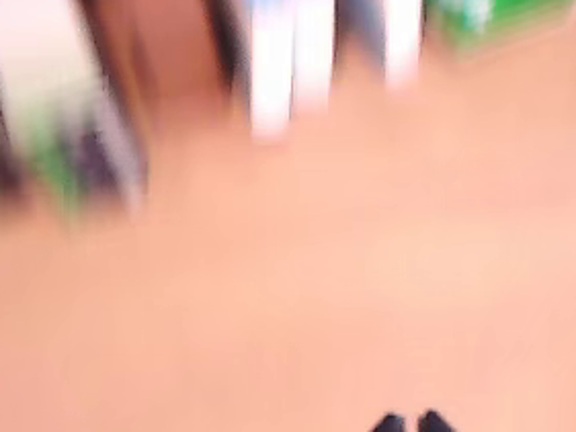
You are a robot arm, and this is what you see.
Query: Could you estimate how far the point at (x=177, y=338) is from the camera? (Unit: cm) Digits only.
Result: 31
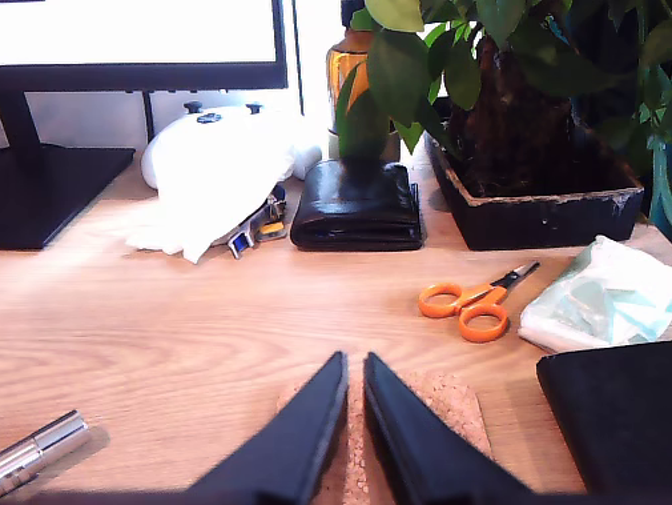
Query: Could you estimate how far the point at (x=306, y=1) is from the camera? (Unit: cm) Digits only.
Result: 53
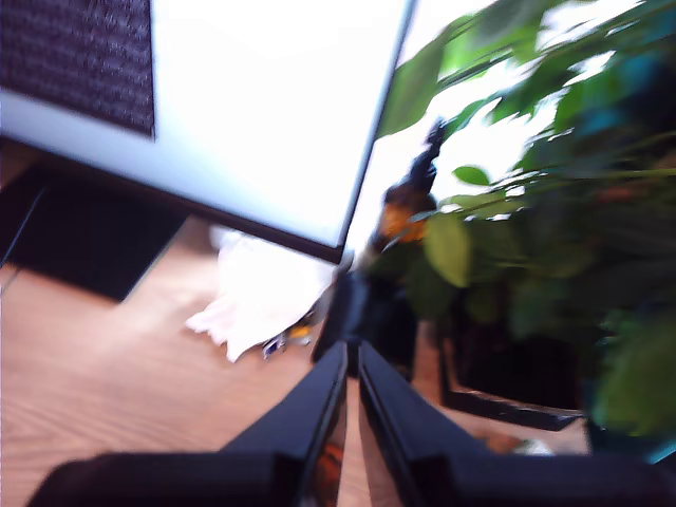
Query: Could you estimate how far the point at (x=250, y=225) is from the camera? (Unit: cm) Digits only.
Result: 39
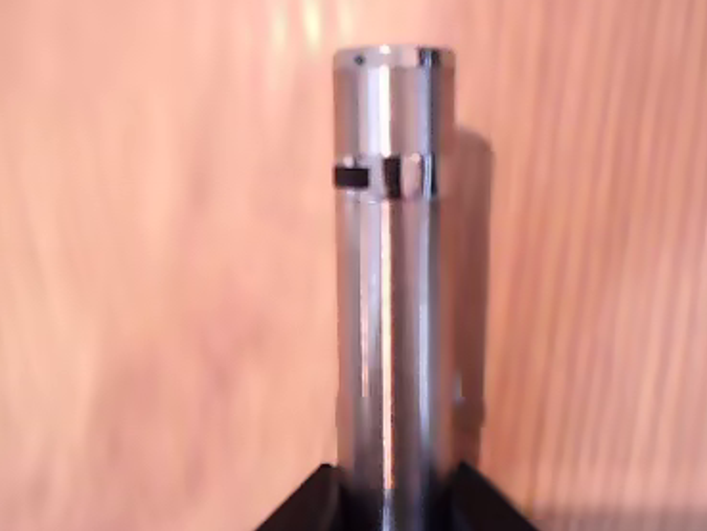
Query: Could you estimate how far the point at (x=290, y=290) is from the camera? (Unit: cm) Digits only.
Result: 15
